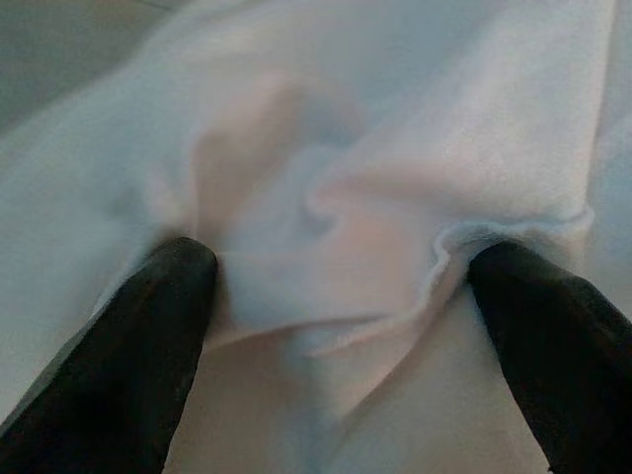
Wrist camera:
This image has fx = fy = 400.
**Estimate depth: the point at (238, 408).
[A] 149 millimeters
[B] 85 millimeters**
B

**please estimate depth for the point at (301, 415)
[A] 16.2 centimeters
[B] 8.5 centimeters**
B

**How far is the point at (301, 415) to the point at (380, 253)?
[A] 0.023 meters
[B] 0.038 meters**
B

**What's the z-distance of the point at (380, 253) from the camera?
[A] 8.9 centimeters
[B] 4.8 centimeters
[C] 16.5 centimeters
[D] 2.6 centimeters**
A

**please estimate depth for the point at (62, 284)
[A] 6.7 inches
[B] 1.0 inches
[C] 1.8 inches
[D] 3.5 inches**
D

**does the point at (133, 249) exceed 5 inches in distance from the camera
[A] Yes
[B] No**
B

